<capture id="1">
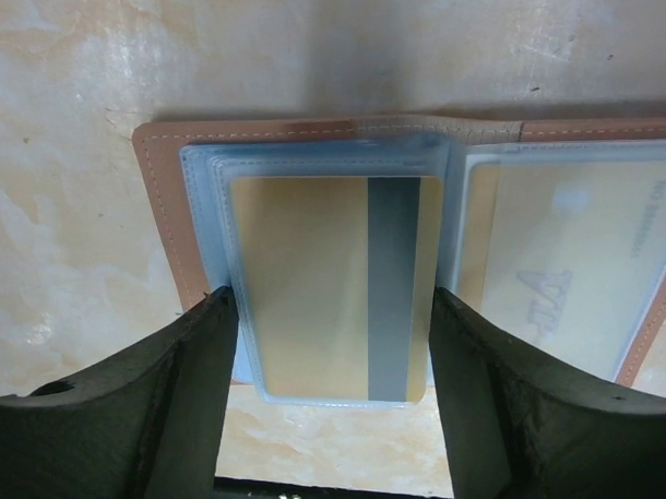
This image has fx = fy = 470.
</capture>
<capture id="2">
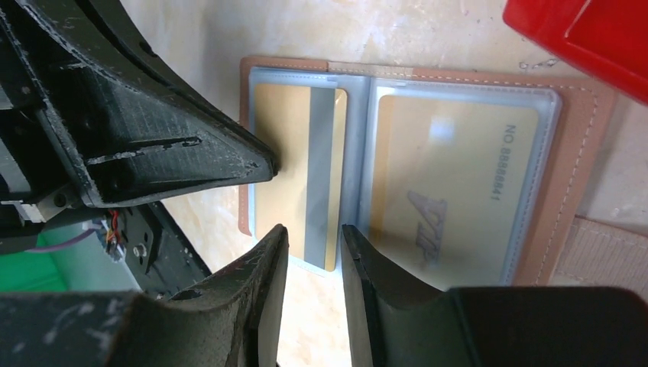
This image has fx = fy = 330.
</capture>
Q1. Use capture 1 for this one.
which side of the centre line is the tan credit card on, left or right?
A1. right

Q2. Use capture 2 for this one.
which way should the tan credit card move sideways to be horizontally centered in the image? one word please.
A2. left

